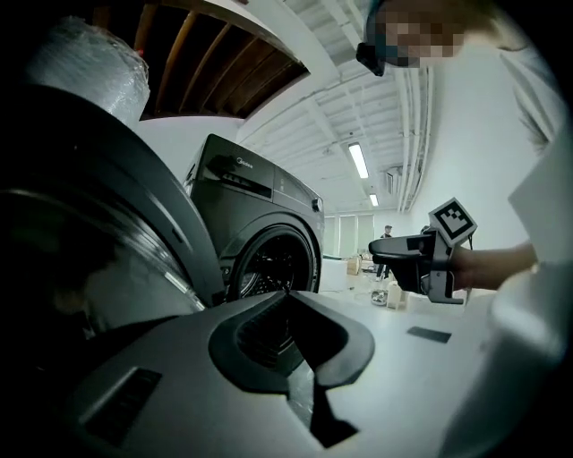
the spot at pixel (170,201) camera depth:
0.4 feet
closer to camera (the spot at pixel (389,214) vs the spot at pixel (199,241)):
the spot at pixel (199,241)
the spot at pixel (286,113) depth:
5.0 feet
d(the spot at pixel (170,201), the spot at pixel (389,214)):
19.7 feet
